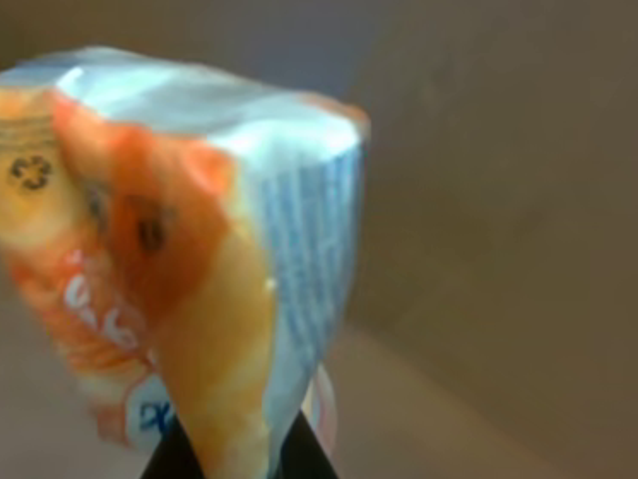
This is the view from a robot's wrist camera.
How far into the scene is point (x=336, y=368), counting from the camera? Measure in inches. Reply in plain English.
Roughly 18.0 in.
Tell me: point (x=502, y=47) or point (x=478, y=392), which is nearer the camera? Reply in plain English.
That's point (x=502, y=47).
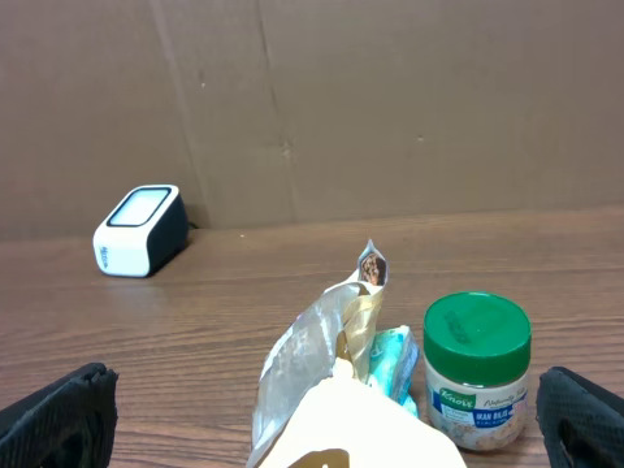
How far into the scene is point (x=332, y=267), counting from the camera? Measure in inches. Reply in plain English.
Roughly 20.5 in.
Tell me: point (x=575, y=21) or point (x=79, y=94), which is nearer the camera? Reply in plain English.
That's point (x=575, y=21).
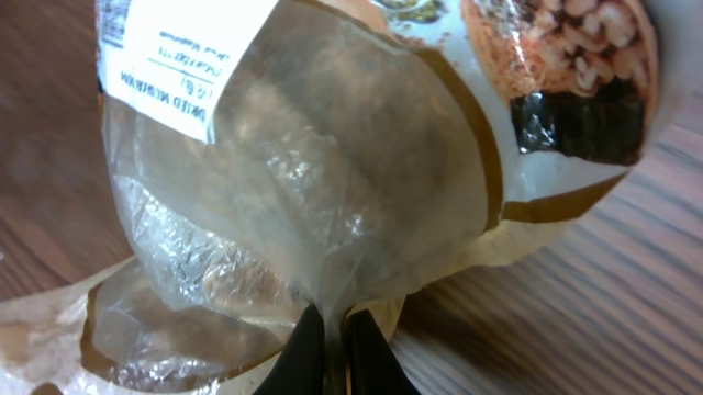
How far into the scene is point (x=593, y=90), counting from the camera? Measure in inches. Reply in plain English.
Roughly 3.6 in.
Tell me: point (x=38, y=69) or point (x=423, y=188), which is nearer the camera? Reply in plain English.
That's point (x=423, y=188).
